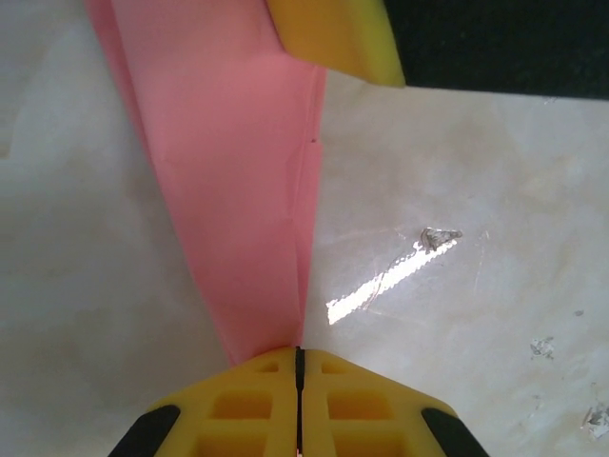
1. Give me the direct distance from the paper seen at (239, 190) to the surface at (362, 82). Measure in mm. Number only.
41
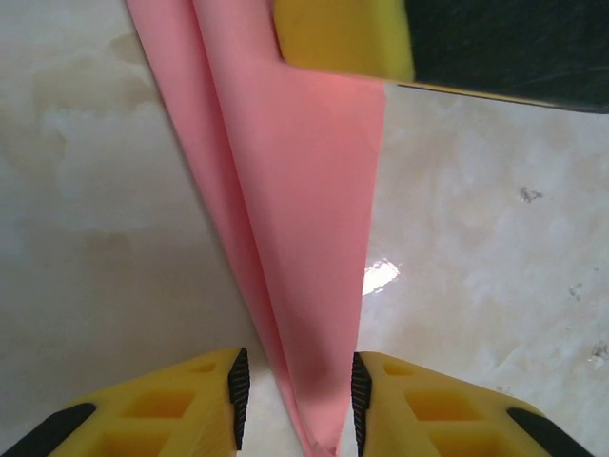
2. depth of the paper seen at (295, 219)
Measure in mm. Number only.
107
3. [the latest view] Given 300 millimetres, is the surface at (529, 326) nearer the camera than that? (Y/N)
Y.
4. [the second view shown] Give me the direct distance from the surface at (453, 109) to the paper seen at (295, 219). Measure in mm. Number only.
68
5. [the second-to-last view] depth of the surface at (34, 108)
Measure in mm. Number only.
78
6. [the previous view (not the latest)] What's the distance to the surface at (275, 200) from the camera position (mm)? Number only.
84
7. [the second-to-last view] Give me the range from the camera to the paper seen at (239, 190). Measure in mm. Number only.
81
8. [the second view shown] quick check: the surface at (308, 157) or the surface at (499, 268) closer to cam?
surface at (308, 157)
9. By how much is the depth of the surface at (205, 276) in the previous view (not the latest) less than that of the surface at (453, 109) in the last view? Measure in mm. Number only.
40
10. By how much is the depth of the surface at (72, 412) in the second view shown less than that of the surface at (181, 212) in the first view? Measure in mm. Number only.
20
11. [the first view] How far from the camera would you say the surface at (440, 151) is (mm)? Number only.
99
